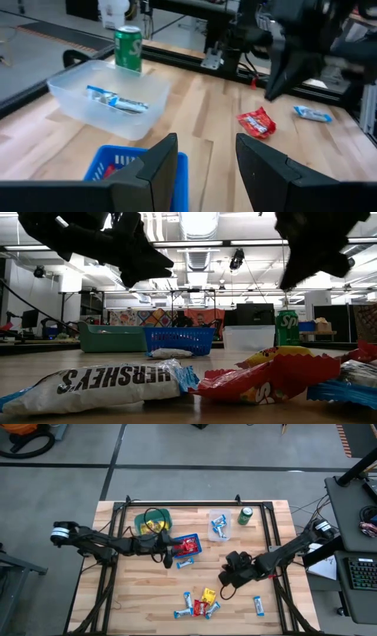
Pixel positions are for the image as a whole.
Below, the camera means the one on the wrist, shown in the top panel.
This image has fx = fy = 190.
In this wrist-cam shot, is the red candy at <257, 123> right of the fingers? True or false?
True
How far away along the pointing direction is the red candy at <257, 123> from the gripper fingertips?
28.4 centimeters
